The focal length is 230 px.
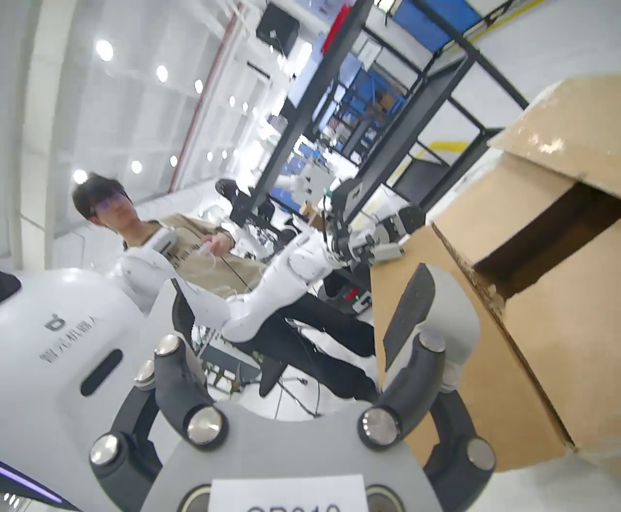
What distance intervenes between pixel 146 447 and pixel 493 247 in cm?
30.3

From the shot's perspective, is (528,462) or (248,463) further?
(528,462)

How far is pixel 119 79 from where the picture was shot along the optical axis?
3.156 metres

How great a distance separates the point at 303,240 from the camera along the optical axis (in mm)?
553

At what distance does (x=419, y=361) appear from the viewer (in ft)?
0.223

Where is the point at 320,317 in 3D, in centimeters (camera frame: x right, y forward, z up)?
(7.7, 112.2, -31.3)

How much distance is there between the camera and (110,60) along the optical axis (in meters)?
2.903

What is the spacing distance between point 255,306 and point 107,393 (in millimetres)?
363

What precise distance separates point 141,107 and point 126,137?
556 mm

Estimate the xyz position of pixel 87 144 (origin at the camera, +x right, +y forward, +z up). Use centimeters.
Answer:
(-316.0, 324.6, 157.5)

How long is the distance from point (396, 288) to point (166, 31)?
202.31 inches

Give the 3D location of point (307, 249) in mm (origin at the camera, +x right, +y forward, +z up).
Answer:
(6, 531, 4)

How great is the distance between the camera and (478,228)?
0.874 ft

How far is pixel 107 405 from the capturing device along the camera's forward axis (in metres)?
0.278

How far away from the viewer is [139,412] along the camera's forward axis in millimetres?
71

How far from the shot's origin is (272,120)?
0.730 m

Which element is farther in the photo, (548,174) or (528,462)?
(548,174)

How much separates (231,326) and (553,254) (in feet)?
2.113

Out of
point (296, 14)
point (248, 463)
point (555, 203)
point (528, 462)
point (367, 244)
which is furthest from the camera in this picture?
point (296, 14)

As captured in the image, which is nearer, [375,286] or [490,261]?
[490,261]

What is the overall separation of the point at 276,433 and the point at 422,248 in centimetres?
32.0

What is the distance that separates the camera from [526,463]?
0.415 feet

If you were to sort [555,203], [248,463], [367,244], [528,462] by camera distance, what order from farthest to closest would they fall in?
[367,244], [555,203], [528,462], [248,463]
